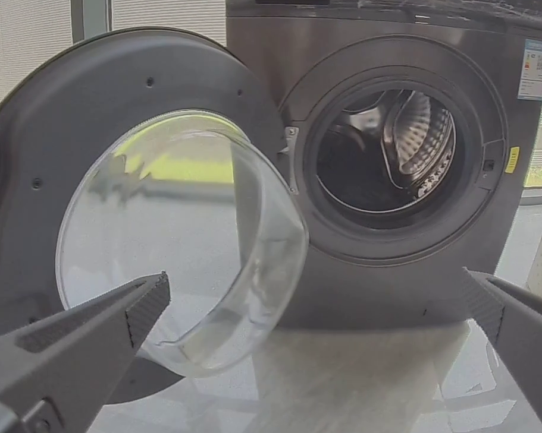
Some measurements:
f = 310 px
Q1. Taking 56 cm as the threshold, is point (126, 217) beyond it from the camera? Reply YES or NO.
A1. NO

Q2. How much is the distance from point (228, 59) to point (121, 243)? Roughly is fine.
A2. approximately 23 cm

Q3. Depth to point (200, 73), please. Roughly is fine.
A3. approximately 29 cm

Q4. From the camera's point of view, is point (419, 253) or point (228, 59) farther away?
A4. point (419, 253)

